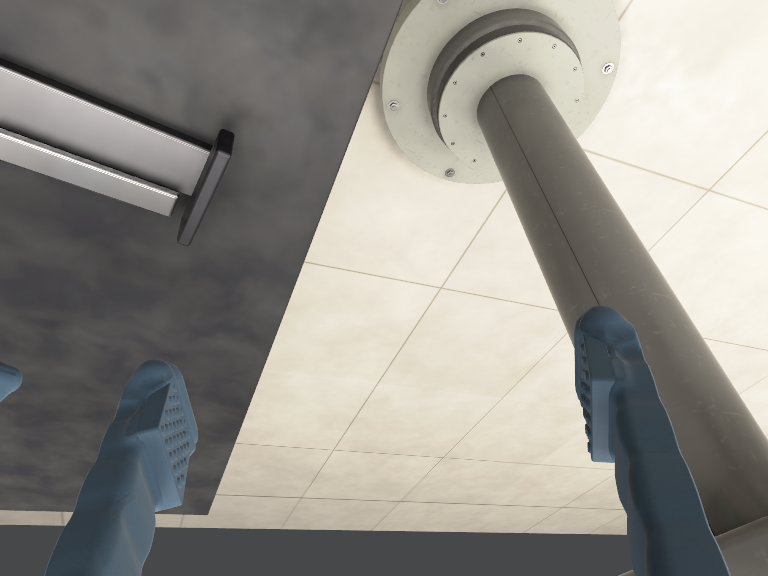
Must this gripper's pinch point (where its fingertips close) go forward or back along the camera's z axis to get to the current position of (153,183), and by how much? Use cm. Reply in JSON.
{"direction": "forward", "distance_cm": 11.5}

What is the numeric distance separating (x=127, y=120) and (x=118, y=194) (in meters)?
0.043

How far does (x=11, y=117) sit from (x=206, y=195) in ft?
0.320

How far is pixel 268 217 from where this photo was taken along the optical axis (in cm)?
33.1

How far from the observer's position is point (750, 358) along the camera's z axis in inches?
91.83

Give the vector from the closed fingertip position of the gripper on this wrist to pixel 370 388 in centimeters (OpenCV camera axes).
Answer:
(-5.4, 38.6, 200.3)

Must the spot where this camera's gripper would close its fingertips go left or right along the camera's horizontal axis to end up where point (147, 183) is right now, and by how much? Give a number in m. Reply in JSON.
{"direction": "left", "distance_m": 0.127}

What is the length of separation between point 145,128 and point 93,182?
43 millimetres

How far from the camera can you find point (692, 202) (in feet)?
5.220

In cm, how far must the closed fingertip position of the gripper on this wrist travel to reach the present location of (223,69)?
17.9

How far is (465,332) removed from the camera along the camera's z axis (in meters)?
1.959

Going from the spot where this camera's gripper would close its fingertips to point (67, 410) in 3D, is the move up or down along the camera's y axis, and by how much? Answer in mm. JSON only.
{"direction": "down", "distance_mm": 80}

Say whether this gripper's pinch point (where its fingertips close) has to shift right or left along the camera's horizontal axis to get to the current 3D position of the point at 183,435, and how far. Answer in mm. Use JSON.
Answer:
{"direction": "left", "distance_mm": 59}

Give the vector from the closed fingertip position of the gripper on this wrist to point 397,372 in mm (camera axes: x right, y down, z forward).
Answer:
(56, 309, 1936)

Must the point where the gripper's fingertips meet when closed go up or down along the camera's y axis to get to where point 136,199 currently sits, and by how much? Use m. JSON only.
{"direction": "up", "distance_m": 0.078}

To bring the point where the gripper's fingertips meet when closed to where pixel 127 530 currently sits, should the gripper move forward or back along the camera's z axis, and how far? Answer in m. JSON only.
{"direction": "back", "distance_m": 0.060}

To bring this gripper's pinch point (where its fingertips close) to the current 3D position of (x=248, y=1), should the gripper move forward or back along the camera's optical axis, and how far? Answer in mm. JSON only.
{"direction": "forward", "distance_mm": 64}

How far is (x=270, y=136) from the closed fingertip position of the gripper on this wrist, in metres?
0.172

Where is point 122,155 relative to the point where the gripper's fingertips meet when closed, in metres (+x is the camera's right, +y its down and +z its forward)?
(-0.137, -0.099, 0.105)

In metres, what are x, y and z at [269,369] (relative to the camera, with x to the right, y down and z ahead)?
(-0.434, 0.309, 2.000)
